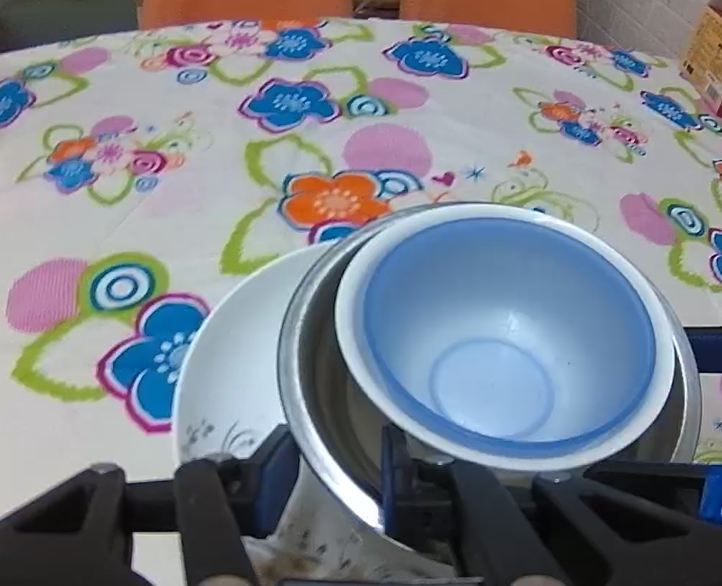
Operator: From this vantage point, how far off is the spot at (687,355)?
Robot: 0.163 m.
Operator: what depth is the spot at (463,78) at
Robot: 0.472 m.
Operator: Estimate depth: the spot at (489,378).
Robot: 0.190 m.
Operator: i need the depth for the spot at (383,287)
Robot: 0.179 m.
